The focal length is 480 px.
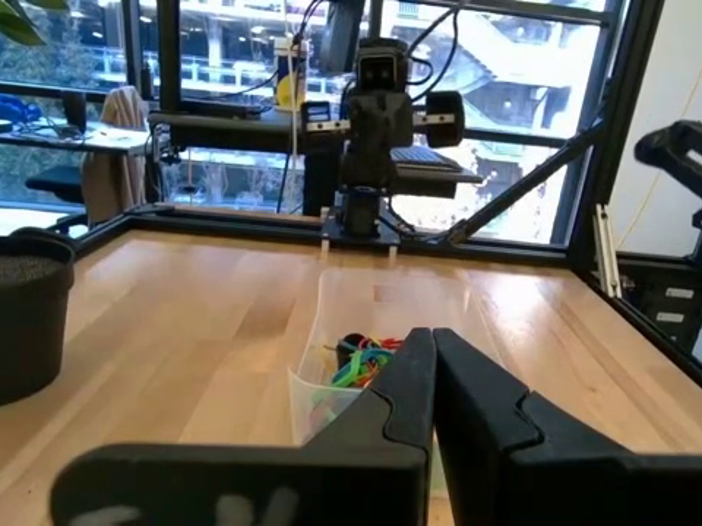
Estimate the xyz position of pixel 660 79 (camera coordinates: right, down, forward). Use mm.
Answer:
(1805, -1072, 2664)

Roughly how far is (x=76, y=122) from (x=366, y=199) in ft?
6.742

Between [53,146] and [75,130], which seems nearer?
[53,146]

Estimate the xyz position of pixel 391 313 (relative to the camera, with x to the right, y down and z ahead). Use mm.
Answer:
(48, 59, 555)

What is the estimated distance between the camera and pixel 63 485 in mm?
37

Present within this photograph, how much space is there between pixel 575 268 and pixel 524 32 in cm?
250.5

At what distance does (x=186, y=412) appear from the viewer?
0.363 m

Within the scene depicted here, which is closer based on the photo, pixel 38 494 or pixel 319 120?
pixel 38 494

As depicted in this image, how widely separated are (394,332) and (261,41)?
268.5 centimetres

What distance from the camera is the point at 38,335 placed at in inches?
13.94

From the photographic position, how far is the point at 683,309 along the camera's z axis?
30.24 inches

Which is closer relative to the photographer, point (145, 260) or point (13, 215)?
point (145, 260)

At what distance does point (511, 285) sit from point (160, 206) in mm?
601

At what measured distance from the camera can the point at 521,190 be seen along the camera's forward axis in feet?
2.423

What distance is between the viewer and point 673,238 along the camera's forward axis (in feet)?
9.967

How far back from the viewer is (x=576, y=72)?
283.7 centimetres

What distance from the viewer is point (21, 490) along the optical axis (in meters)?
0.287
